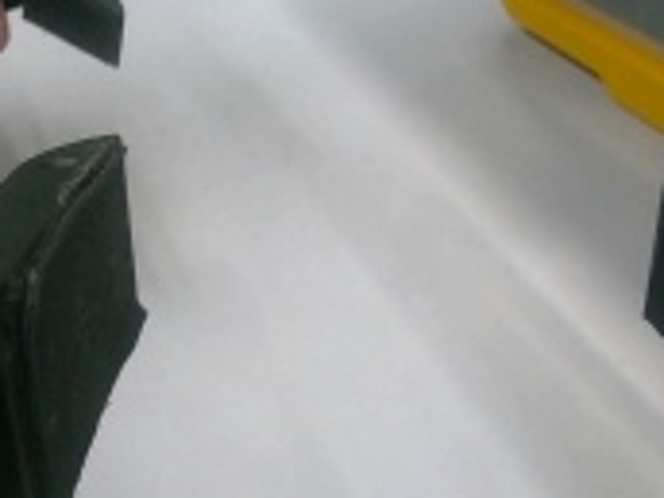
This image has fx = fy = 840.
(1) For pixel (110, 268) and pixel (198, 164), which is farther from the camera? Reply in plain English.
Solution: Of pixel (110, 268) and pixel (198, 164), the more distant from the viewpoint is pixel (198, 164).
(2) i need the depth for pixel (638, 430)
Reply in plain English.
Solution: Pixel (638, 430) appears at a camera distance of 231 mm.
(3) Can you tell how far pixel (67, 360) is from the camera? Reply in plain English.
Solution: From the lens, pixel (67, 360) is about 84 mm away.
(4) How far from the camera would you say pixel (202, 330) is? Reply in plain English.
Solution: The camera depth at pixel (202, 330) is 286 mm.
(5) Using depth, how far is pixel (67, 360) from pixel (13, 299)? Reply in plain English.
Solution: The 3D distance between pixel (67, 360) and pixel (13, 299) comes to 13 mm.
(6) Give me the depth of pixel (156, 71). Reply in plain English.
Solution: Along the camera's viewing axis, pixel (156, 71) is 410 mm out.
(7) Could you estimate how far pixel (13, 299) is from the camera? Reply in plain English.
Solution: From where the picture was taken, pixel (13, 299) is about 73 mm away.
